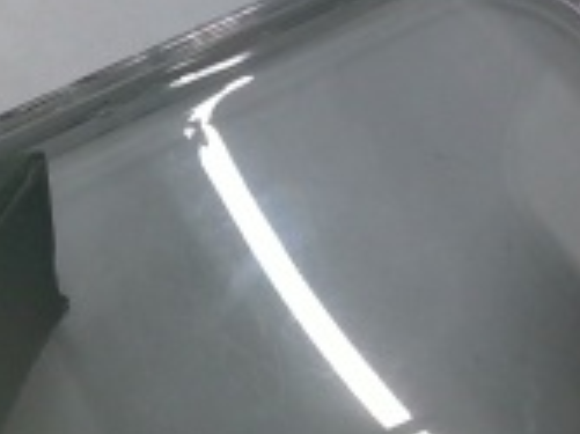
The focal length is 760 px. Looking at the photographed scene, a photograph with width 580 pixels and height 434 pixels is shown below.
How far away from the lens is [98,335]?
10.5cm

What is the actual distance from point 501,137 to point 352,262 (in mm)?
33

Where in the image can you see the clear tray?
(300, 60)

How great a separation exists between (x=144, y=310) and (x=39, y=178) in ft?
0.098

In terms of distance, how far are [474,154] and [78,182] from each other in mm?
61

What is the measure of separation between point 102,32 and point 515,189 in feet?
0.242

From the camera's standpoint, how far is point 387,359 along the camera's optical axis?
0.346ft

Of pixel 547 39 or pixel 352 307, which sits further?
pixel 547 39

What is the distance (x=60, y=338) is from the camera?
4.13 inches

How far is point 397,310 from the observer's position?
4.26 inches

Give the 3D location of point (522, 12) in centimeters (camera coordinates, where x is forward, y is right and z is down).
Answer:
(13.0, 4.1, -3.6)

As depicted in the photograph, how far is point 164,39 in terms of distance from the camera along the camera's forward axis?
12.8cm

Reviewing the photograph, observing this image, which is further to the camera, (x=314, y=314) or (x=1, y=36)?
(x=1, y=36)

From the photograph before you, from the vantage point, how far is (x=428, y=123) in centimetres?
12.1

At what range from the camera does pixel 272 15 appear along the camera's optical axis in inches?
5.12

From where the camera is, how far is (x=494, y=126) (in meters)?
0.121

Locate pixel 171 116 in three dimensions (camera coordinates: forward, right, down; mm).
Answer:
(120, -19, -16)
